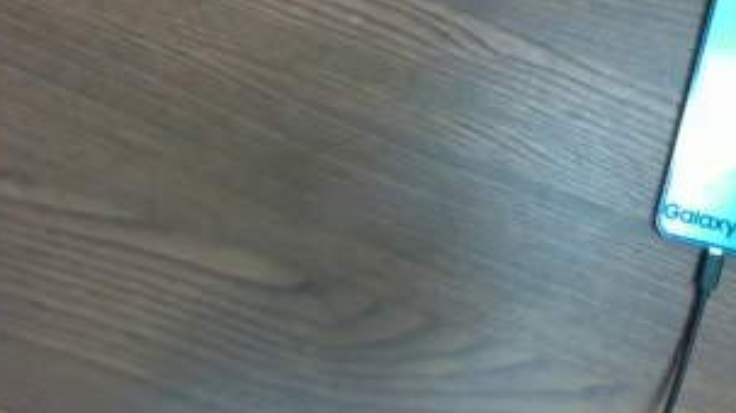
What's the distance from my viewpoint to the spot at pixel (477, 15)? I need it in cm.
42.1

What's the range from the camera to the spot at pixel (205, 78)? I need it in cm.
43.6

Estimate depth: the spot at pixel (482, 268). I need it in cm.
42.7

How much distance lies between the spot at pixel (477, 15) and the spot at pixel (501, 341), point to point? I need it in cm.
17.7

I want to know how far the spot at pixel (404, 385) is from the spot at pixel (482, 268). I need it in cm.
7.6

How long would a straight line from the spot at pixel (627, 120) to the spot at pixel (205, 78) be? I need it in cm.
22.7

